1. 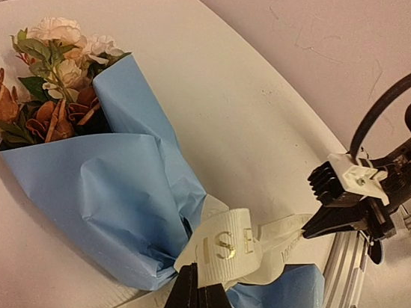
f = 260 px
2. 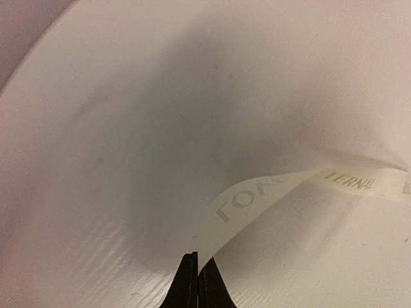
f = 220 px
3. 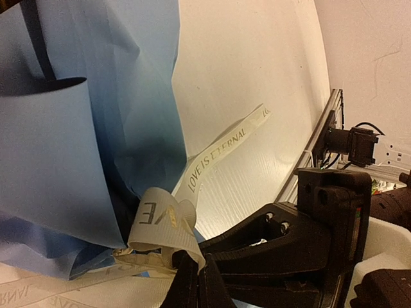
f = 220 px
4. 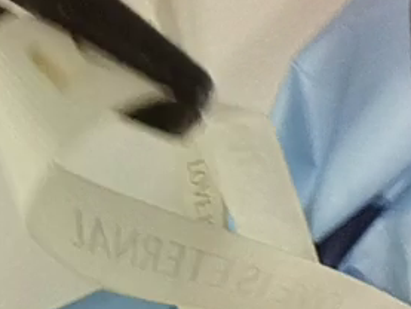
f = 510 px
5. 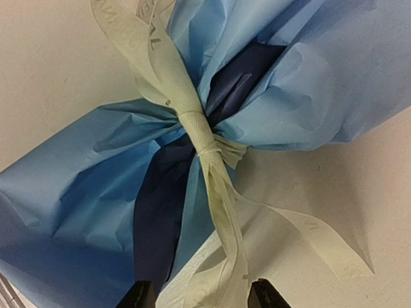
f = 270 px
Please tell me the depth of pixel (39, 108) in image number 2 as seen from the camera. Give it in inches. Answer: 4.7
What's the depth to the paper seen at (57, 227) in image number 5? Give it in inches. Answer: 5.8
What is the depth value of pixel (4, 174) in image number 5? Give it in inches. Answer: 5.5
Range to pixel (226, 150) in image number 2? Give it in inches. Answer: 4.7
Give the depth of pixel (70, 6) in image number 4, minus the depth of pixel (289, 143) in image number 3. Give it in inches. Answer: -11.5
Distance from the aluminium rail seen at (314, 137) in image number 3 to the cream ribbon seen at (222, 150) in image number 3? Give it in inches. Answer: 12.7
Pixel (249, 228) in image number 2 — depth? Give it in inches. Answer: 4.6
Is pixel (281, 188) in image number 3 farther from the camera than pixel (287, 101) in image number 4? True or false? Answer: True.
